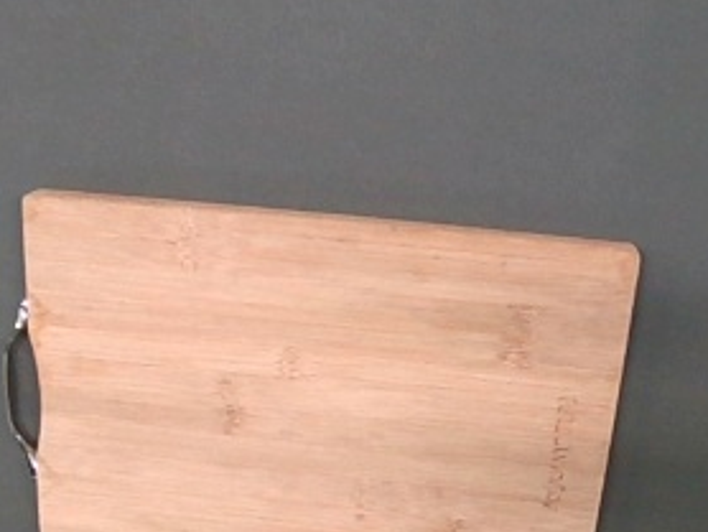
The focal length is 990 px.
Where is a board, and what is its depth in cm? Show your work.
Position in the image: (332, 413)
Edges: (39, 384), (609, 441)
Apparent span = √((609 − 39)² + (441 − 384)²) = 573 px
Actual span ≈ 32.5 cm
Depth = focal length × actual span / apparent span = 990 × 32.5 / 573 = 56.2 cm
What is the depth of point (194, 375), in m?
0.556
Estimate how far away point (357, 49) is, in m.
0.501
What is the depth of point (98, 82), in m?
0.520
